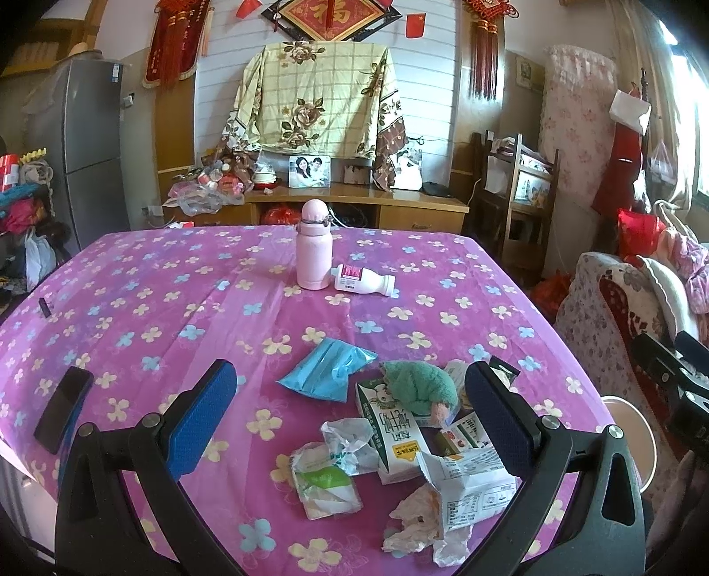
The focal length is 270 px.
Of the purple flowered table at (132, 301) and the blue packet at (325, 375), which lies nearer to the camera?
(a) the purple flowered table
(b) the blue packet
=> b
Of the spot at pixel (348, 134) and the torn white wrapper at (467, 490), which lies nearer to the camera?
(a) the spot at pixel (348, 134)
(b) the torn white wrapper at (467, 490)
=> b
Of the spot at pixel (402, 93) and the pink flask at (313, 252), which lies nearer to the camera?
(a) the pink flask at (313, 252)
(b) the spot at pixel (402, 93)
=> a
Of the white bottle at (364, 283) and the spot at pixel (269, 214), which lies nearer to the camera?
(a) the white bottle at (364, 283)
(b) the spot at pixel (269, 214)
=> a
